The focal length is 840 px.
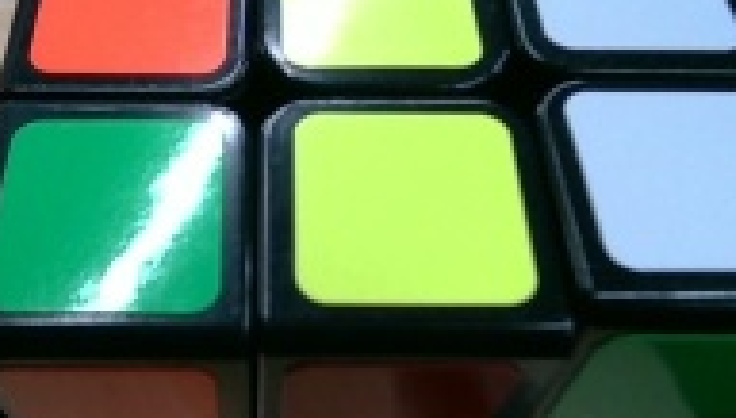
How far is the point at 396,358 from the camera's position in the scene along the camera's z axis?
6.2 centimetres

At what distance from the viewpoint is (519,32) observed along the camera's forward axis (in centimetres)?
7.5

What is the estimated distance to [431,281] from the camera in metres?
0.062

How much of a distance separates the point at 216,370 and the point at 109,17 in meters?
0.033

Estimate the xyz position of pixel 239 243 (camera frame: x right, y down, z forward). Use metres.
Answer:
(-0.010, 0.003, 0.062)

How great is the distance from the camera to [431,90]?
0.233ft

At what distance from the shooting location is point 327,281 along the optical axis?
61 millimetres

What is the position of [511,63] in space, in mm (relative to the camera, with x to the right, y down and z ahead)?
(12, -13, 74)

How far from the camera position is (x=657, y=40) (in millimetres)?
76

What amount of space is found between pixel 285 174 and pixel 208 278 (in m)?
0.010

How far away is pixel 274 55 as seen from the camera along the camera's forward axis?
71 millimetres

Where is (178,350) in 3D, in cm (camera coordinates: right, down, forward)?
(-1.4, 1.0, 5.9)

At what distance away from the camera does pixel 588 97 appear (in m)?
0.072

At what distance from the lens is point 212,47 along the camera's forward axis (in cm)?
7.1

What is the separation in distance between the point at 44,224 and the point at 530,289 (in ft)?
0.121

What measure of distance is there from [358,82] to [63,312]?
0.030 meters
